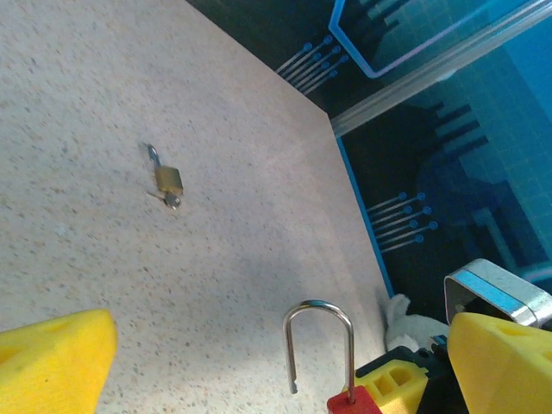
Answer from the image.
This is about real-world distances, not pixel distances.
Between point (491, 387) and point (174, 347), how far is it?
They're about 25.6 cm apart.
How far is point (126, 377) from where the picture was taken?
I'd estimate 24.0 cm.
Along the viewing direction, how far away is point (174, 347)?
Around 28.0 cm.
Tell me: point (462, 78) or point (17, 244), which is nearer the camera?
Point (17, 244) is the nearer one.
